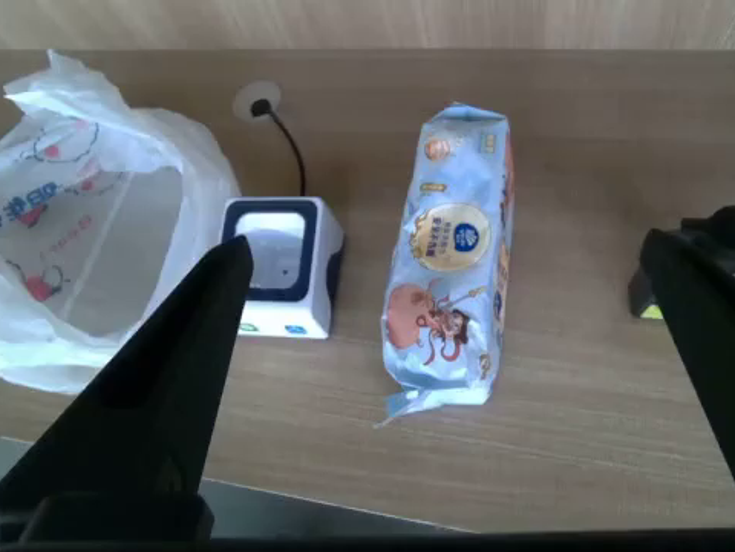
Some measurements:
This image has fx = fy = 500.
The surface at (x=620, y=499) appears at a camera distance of 0.37 m.
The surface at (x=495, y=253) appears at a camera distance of 0.37 m.
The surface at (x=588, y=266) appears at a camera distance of 0.45 m.
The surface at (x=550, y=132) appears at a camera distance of 0.52 m.
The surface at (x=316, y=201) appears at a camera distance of 0.45 m.
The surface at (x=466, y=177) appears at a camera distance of 0.39 m.
